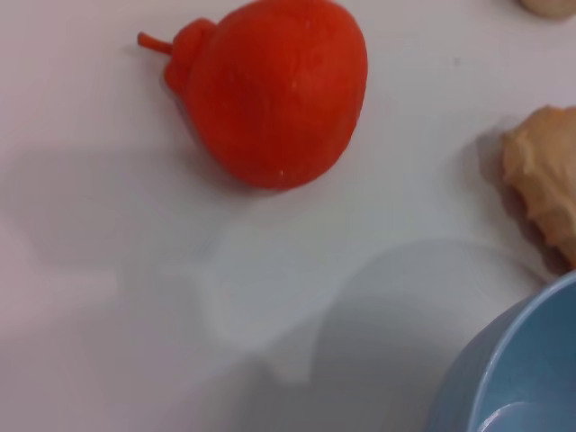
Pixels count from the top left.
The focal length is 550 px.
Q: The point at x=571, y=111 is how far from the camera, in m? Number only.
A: 0.273
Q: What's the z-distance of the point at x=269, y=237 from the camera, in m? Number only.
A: 0.248
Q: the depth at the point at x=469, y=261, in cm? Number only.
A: 26.8
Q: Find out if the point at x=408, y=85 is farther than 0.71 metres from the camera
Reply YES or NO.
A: NO
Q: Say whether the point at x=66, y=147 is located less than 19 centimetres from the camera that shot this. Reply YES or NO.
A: NO
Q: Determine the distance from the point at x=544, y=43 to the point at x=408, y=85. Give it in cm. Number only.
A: 10.0
